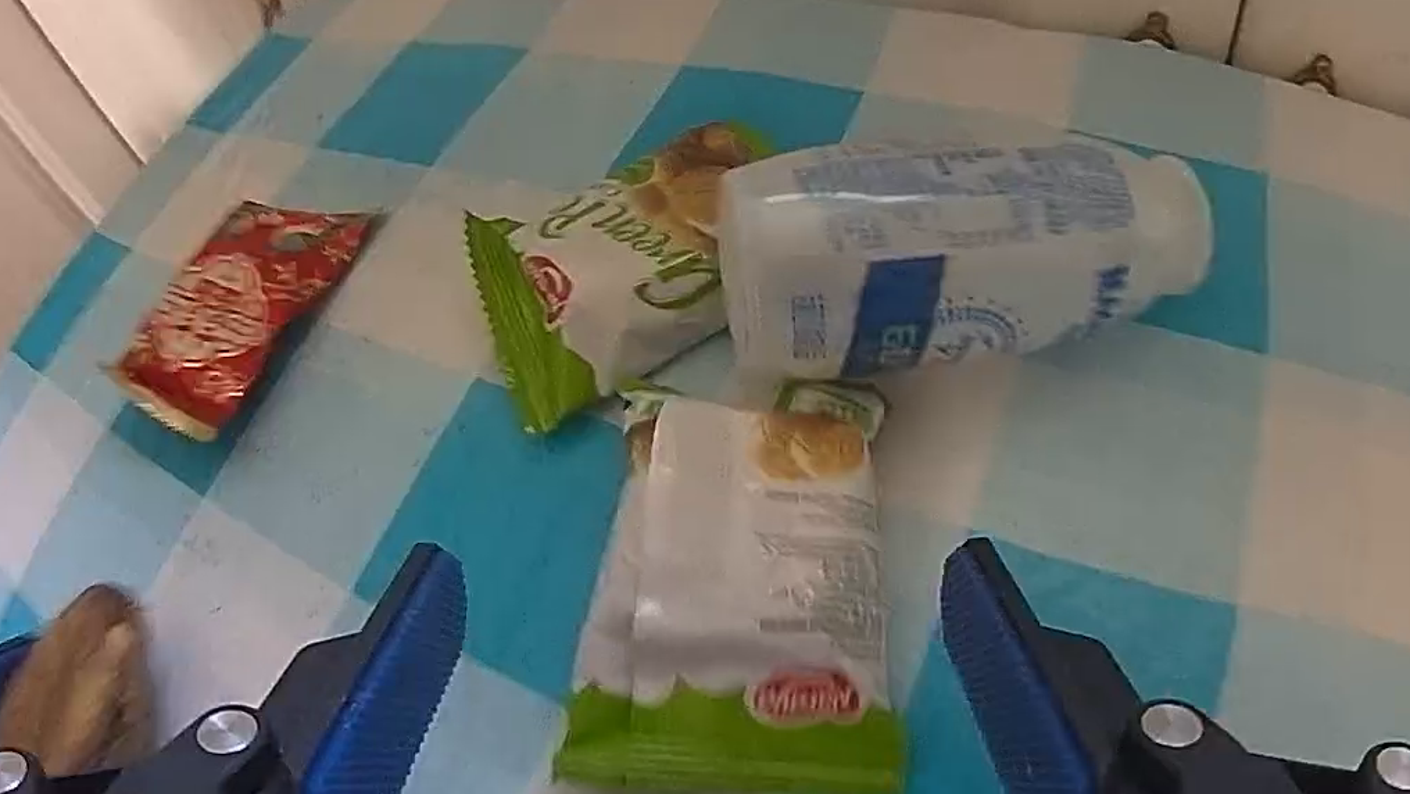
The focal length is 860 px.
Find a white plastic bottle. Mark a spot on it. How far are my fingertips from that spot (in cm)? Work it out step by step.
Where the fingertips would meet: at (719, 576), depth ≈ 12.9 cm
White plastic bottle: at (965, 275), depth ≈ 13.7 cm
Forward = object depth - fingertip depth = 13.7 - 12.9 = 0.8 cm
Right of the fingertips ≈ 4.1 cm
Down from the fingertips ≈ -4.7 cm
Straight-line distance = sqrt(forward^2 + right^2 + down^2) = sqrt(0.8^2 + 4.1^2 + (-4.7)^2) = 6.3 cm
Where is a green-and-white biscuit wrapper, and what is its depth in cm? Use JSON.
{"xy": [611, 282], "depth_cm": 17.4}
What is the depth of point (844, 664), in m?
0.128
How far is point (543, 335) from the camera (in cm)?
17.6
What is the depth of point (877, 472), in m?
0.160
